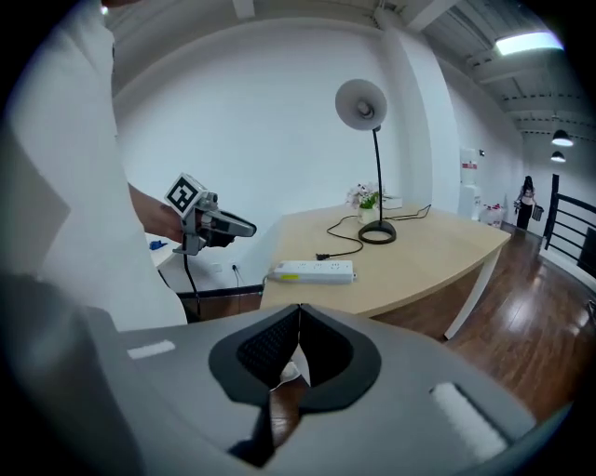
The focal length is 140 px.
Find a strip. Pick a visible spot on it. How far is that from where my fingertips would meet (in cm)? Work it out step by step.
Where the fingertips would meet: pixel (290, 302), depth ≈ 10.7 cm
Strip: pixel (312, 270), depth ≈ 34.1 cm
Forward = object depth - fingertip depth = 34.1 - 10.7 = 23.4 cm
Right of the fingertips ≈ 4.0 cm
Down from the fingertips ≈ 3.1 cm
Total distance = √(forward² + right² + down²) = √(23.4² + 4.0² + 3.1²) = 23.9 cm
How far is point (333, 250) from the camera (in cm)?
46.9
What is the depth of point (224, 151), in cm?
93.5
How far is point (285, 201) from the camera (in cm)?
110.8
